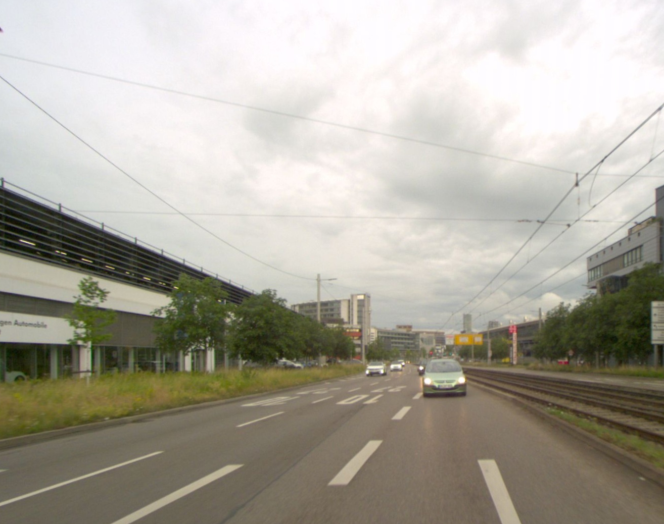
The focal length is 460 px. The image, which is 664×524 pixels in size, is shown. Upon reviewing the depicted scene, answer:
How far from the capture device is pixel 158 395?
17.4 m

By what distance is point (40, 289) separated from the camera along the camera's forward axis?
116 feet

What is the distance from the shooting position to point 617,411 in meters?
11.2

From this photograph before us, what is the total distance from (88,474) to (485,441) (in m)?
6.70

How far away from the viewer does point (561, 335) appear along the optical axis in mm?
62085

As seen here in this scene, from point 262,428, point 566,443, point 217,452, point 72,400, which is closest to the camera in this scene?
point 566,443

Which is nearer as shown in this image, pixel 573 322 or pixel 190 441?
pixel 190 441

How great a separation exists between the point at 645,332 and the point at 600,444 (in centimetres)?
3974

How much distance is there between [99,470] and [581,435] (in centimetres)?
826

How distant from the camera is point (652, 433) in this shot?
8.36m

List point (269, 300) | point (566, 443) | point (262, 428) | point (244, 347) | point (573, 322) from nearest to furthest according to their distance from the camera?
point (566, 443) < point (262, 428) < point (244, 347) < point (269, 300) < point (573, 322)

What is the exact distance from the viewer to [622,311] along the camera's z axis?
41.1 metres

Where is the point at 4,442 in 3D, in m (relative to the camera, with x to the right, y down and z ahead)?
(-6.46, 3.77, 10.43)

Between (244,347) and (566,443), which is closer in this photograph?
(566,443)

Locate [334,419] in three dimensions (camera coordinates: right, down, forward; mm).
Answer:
(89, 4301, 12308)

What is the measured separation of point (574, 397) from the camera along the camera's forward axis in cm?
1619

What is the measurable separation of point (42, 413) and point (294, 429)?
20.9 ft

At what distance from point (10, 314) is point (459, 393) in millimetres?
28360

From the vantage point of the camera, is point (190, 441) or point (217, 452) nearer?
point (217, 452)

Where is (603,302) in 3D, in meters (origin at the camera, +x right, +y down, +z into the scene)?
(31.13, 4.07, 47.88)

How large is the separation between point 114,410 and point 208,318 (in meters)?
15.1

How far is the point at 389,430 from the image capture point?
32.9ft

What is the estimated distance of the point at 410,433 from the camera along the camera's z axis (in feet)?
31.1
